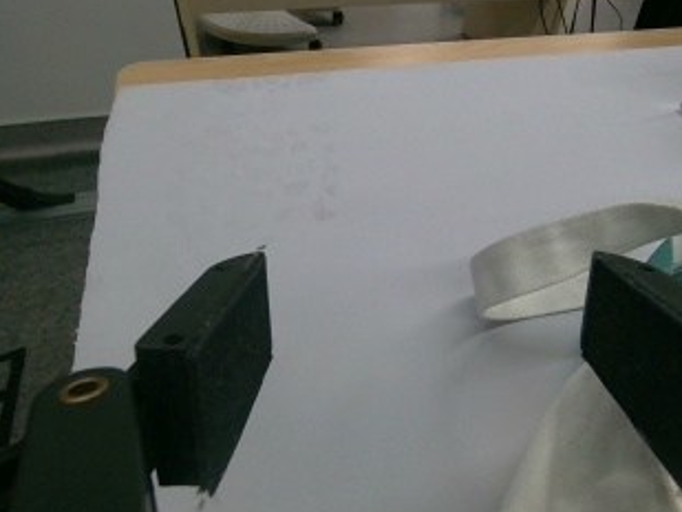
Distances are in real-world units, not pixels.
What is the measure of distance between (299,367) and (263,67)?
302mm

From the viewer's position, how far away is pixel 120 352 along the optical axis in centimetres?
20.6

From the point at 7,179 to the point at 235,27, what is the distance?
2.851ft

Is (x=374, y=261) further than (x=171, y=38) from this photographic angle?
No

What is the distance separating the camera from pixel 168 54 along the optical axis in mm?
1257

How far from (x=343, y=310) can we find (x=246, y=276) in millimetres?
136

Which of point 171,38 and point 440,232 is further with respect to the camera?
point 171,38

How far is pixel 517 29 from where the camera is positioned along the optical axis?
5.222ft

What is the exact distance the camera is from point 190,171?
298 mm

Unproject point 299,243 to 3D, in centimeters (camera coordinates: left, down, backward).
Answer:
(2.1, -0.6, -25.4)

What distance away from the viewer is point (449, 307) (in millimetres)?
224

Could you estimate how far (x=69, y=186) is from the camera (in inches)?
49.08

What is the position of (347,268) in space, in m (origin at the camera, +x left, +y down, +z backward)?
(-0.004, 0.006, -0.241)

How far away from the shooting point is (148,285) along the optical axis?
0.233 meters

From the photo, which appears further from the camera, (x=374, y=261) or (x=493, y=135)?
(x=493, y=135)

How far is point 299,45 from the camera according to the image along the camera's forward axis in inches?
68.95

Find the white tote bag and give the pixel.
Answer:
[614,455]

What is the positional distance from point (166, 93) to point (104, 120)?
111.4 cm
